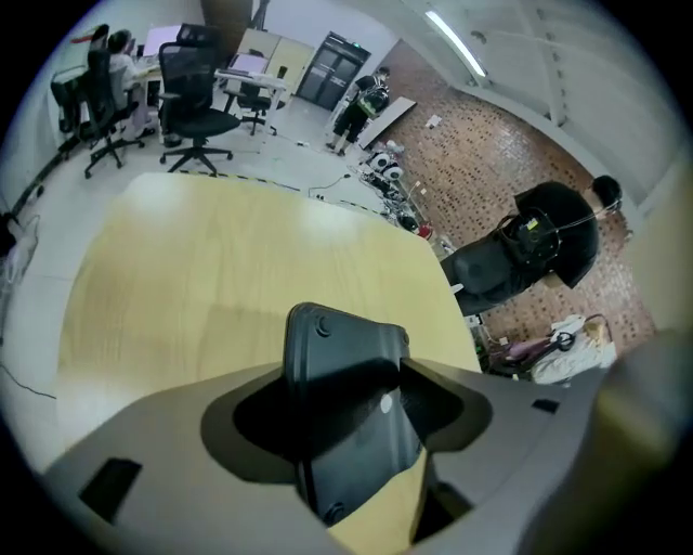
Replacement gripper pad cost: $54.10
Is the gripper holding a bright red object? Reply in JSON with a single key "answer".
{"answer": "no"}
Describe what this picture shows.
A gripper holds a dark, flat object over a light wooden table in an office-like workspace, with people, black chairs and desks around it.
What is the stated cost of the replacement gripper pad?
$54.10
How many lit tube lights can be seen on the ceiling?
Just one
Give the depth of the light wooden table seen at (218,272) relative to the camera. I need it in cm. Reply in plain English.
About 13.9cm.
